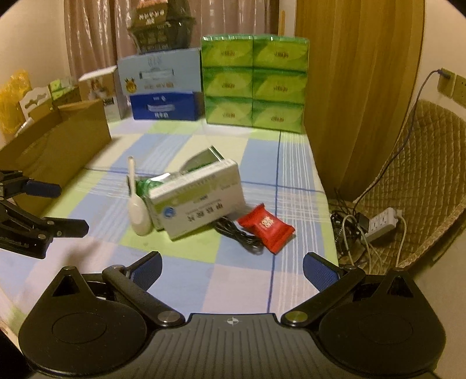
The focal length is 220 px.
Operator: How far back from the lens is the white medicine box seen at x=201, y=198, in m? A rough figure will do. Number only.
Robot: 0.28
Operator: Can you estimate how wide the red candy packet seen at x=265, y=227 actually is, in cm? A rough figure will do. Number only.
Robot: 4
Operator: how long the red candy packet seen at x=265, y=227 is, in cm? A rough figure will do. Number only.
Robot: 7
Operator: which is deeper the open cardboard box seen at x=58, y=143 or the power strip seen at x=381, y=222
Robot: power strip
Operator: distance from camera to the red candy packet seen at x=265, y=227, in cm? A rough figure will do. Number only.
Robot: 29
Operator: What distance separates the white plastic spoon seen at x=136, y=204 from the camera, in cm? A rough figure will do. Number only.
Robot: 30
